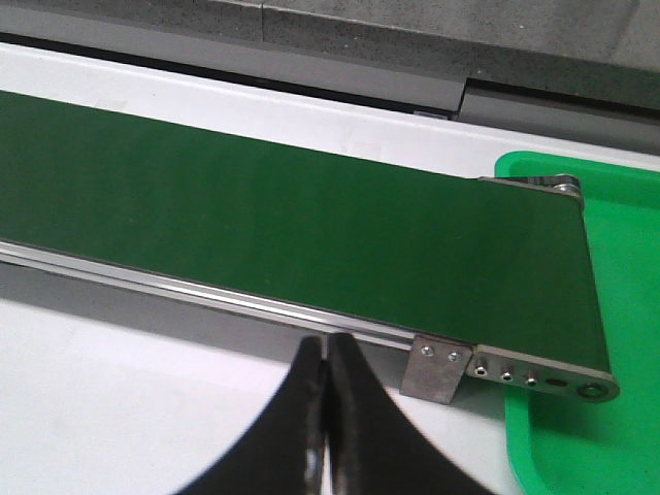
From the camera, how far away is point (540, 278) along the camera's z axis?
0.327m

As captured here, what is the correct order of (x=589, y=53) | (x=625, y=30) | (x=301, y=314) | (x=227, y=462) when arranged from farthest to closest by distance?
(x=625, y=30) > (x=589, y=53) > (x=301, y=314) > (x=227, y=462)

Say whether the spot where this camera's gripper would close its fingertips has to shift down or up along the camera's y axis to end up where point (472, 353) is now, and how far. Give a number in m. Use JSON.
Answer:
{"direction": "down", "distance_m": 0.035}

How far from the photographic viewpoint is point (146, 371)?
13.43 inches

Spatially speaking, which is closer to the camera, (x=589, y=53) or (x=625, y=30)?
(x=589, y=53)

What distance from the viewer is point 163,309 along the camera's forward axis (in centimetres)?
37.5

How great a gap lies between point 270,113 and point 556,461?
0.413 m

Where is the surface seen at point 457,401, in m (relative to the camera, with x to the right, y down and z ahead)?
(0.087, 0.111, 0.340)

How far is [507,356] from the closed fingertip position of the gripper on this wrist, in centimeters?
19.8

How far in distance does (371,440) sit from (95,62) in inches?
24.97

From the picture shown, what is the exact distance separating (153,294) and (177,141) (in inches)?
5.39

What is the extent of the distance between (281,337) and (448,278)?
12.6cm

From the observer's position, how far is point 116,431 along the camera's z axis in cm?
31.3

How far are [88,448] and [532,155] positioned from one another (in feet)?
1.403

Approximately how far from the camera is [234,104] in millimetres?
558

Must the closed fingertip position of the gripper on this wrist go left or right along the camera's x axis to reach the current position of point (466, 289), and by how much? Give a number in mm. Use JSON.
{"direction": "right", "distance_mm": 84}

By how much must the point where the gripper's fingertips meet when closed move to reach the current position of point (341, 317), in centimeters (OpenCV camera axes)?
(0.6, 1.6, 18.4)

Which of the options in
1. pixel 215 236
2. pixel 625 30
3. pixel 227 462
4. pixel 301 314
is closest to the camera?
pixel 227 462

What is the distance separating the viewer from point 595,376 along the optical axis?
0.916 ft

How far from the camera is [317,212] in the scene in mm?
356

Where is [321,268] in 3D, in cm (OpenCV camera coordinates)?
(-0.3, 2.1, 32.2)

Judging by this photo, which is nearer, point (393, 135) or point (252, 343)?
point (252, 343)

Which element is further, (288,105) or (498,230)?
(288,105)

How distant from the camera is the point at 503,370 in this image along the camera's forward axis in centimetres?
29.0

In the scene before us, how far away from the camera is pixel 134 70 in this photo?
0.588 metres

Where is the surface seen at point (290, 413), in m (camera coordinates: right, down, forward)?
(-0.006, 0.028, 0.081)

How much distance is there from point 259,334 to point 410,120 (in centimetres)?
31.1
